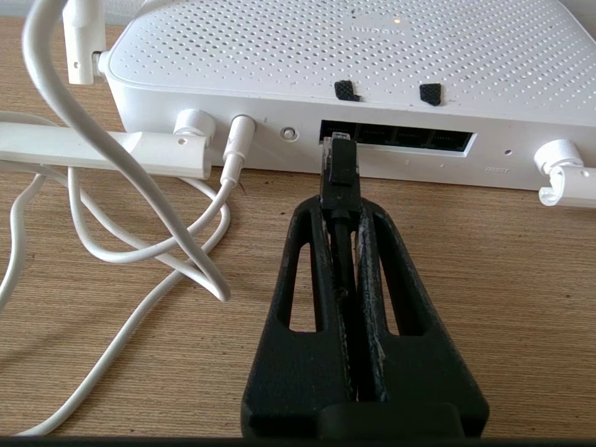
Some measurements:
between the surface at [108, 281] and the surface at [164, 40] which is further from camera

The surface at [164, 40].

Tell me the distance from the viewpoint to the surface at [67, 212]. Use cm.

15.3 cm.

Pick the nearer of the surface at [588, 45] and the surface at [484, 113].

The surface at [484, 113].

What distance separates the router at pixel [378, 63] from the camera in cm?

16.0 cm.

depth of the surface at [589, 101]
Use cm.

15.2 cm.

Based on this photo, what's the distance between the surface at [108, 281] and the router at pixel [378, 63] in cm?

12.8 cm.

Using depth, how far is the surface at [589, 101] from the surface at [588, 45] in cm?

4.5 cm.

